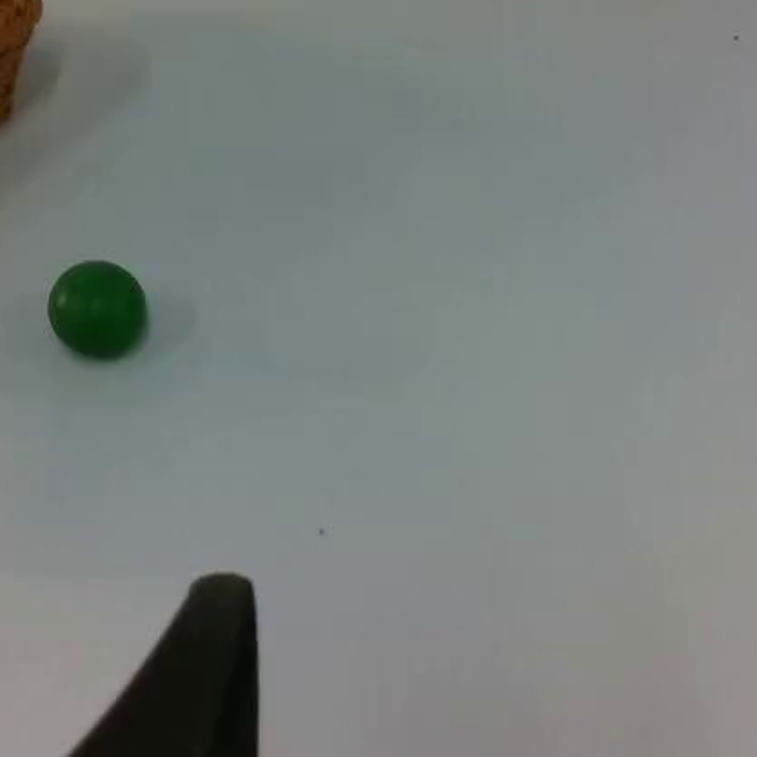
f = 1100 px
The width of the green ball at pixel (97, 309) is 4.4cm.
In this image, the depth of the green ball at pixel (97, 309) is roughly 49.0cm.
